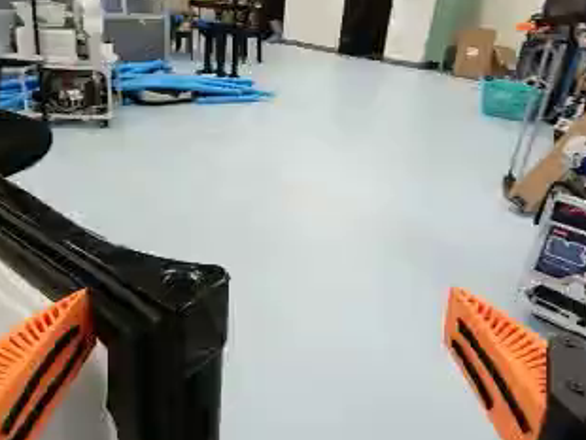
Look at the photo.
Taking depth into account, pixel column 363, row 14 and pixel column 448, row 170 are 18.6 ft apart.
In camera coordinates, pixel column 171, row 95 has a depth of 12.3 ft.
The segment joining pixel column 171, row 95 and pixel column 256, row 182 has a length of 6.0 ft.
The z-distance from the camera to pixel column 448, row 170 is 9.3 ft.
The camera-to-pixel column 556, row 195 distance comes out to 4.5 ft.
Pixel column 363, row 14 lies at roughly 24.7 ft from the camera.
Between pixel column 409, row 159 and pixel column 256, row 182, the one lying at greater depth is pixel column 409, row 159.
